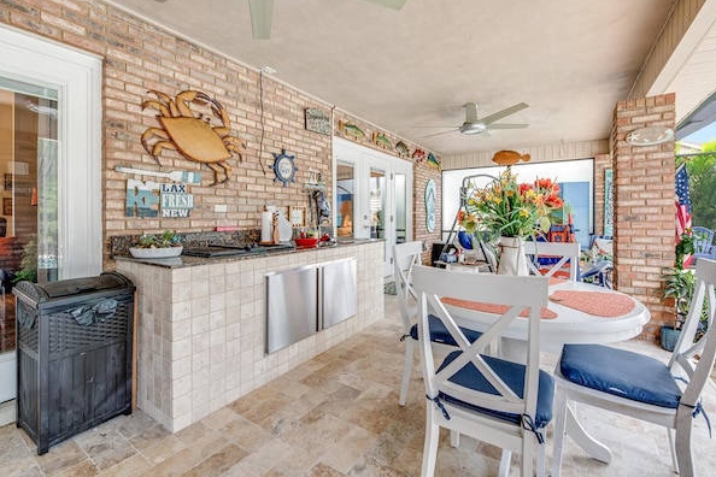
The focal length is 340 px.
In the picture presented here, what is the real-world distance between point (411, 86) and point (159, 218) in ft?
9.18

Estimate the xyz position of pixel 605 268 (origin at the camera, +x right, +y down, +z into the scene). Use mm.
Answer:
(3059, 363, 4085)

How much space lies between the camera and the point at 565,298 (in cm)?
175

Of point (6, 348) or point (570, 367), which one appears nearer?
point (570, 367)

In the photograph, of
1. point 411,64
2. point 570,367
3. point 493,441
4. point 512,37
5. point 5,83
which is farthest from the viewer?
point 411,64

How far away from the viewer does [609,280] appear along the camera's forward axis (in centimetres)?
459

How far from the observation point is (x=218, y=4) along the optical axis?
7.33ft

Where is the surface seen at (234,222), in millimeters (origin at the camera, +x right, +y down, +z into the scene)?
(-1106, -148, 3055)

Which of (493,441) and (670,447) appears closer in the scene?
(493,441)

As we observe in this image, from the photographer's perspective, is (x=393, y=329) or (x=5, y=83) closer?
(x=5, y=83)

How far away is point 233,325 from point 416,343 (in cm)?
117

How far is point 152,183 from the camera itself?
247 cm

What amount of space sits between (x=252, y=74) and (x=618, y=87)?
12.8 ft

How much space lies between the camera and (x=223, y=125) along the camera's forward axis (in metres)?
2.92

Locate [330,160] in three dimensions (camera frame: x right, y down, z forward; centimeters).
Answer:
(-34, -99, 426)

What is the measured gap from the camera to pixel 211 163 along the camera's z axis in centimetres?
283

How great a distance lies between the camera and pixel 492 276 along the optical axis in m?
1.07

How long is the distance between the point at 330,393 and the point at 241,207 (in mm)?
1798

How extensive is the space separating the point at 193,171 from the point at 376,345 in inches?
84.2

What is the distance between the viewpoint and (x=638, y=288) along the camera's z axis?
3155mm

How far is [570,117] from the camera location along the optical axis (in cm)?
470

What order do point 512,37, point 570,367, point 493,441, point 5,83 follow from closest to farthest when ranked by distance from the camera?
point 493,441
point 570,367
point 5,83
point 512,37

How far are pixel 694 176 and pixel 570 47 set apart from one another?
5666 millimetres
